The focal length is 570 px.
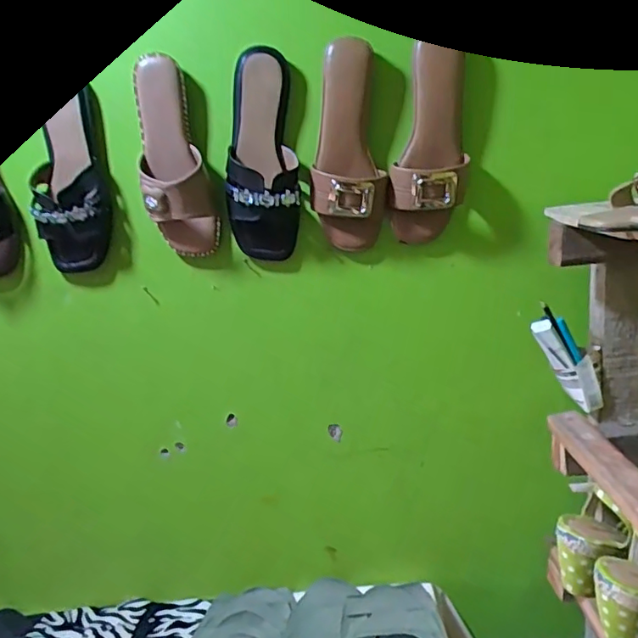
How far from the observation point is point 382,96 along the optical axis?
0.721 metres

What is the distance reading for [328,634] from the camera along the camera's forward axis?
82.4 centimetres

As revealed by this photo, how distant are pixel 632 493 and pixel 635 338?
244 millimetres

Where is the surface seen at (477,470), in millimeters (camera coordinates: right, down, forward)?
(240, 230, 867)

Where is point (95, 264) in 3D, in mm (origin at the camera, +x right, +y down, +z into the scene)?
(-314, -77, 801)

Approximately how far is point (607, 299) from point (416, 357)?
0.853 ft

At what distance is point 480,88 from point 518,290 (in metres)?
0.271

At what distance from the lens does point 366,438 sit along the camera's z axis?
33.95 inches

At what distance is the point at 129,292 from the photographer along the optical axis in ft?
2.605

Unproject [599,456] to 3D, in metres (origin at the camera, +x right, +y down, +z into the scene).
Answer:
(0.314, 0.155, 0.641)

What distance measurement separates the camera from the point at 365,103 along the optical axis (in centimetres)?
71.4

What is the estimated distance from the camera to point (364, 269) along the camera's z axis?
79.0 cm

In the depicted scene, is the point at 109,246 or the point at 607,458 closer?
the point at 607,458

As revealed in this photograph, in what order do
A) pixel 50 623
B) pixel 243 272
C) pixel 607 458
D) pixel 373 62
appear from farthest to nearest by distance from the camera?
pixel 50 623
pixel 243 272
pixel 373 62
pixel 607 458

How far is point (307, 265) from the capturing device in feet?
2.580

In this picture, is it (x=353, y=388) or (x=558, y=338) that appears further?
(x=353, y=388)

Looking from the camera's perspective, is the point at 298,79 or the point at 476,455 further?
the point at 476,455

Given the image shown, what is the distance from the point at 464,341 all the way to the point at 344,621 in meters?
0.449

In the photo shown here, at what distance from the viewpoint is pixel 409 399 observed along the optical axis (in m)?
0.845

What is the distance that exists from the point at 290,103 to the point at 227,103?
88 millimetres

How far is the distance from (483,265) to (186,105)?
446 mm

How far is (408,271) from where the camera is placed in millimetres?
788

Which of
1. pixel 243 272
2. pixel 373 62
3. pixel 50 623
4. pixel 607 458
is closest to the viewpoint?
pixel 607 458
